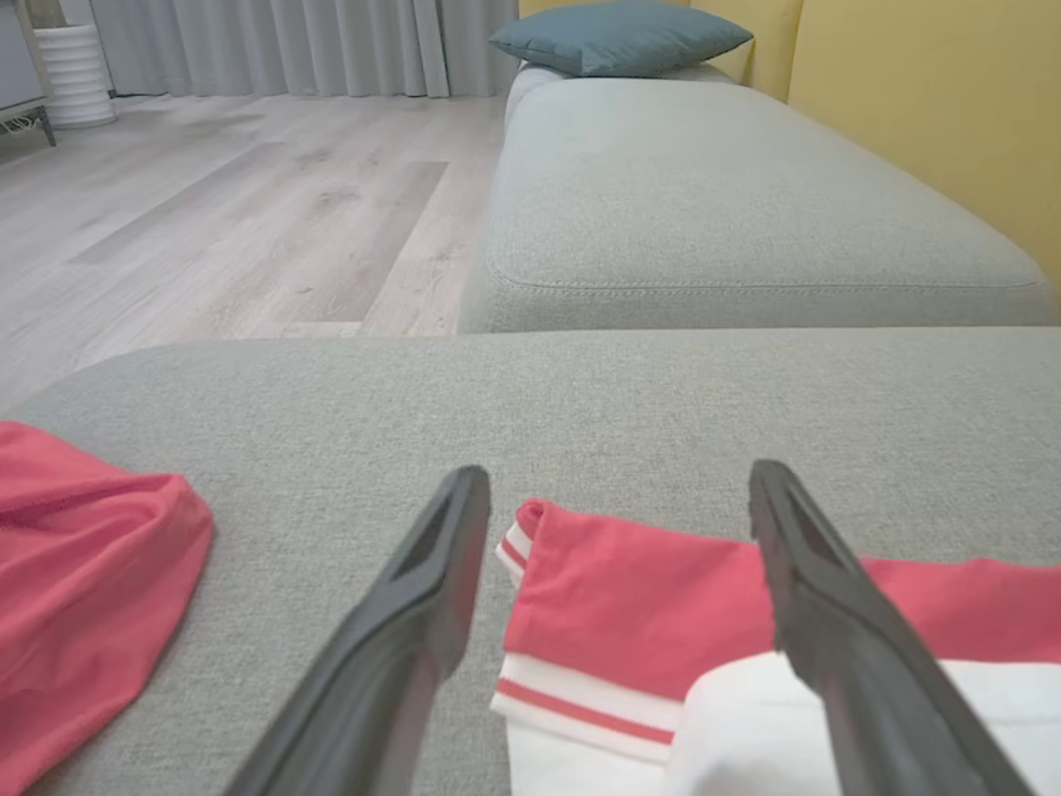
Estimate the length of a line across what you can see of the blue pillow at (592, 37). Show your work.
Actual size ≈ 65.4 cm
Endpoints: (492, 37), (752, 37)
Size in the image = 752 - 492 = 260 px
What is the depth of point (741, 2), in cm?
174.1
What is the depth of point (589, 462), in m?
0.280
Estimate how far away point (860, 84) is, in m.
1.113
